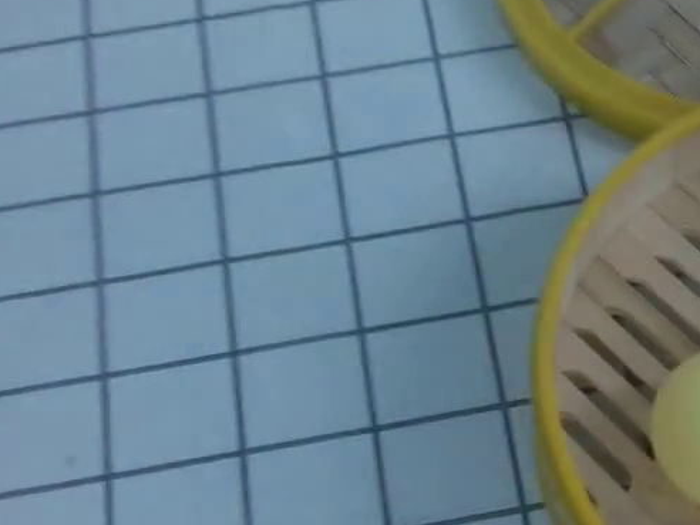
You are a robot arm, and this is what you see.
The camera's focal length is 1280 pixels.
### How far back from the lens is the point at (77, 416) (centimetres)?
49.3 centimetres.

### how far away is the point at (658, 428) from the camera in this shot
(Unit: centimetres)
39.6 centimetres.

### Give me the direct distance from the point at (280, 272) to the point at (658, 428). (Unit: centimetres)
17.3 centimetres.

### Where along the depth axis is the point at (43, 199), counting from the camera (centimetres)?
54.0 centimetres.

### How far away from the viewer does the point at (280, 272) sit (centimetres)?
50.8 centimetres.

### how far the point at (77, 416) from the point at (346, 372)
(Unit: centimetres)
10.0 centimetres.

### How far does the point at (177, 390) lie from the point of view of this shot (centimetres)?
49.1 centimetres.

### For this image, determine the depth of the point at (346, 372). (Unit: centimetres)
48.3 centimetres.

